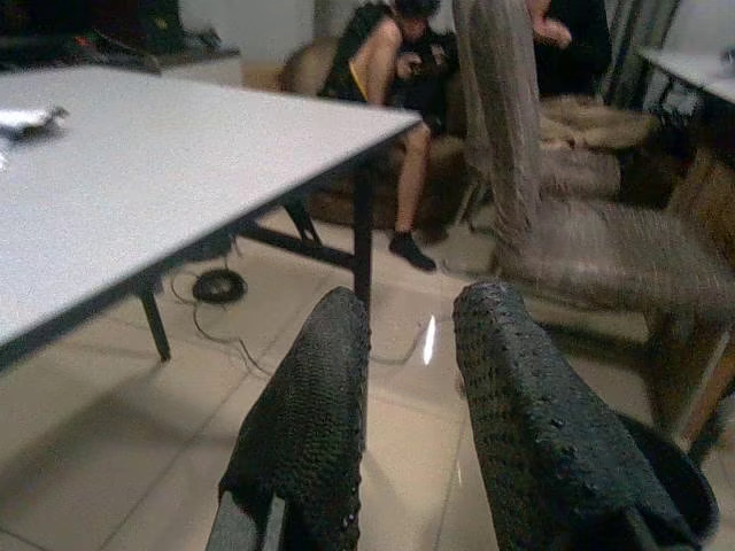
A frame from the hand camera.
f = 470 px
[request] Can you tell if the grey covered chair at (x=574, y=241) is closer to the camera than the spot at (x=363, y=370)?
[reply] No.
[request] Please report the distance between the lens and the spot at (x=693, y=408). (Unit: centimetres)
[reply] About 90.6 centimetres.
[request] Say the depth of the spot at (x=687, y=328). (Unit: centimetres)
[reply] 101.0 centimetres from the camera.
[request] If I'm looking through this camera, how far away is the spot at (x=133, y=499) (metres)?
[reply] It's about 0.878 metres away.
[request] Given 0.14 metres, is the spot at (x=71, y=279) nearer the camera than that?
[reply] No.
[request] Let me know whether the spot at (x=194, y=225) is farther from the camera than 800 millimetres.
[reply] No.
